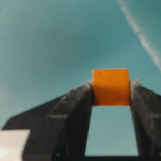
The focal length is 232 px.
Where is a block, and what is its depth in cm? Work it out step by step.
Position in the image: (110, 86)
Endpoints: (111, 69), (111, 105)
Apparent span = 105 - 69 = 36 px
Actual span ≈ 2.4 cm
Depth = focal length * actual span / apparent span = 232 * 2.4 / 36 = 15.5 cm
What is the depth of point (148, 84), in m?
0.321
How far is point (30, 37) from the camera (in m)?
0.328
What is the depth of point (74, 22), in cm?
33.5
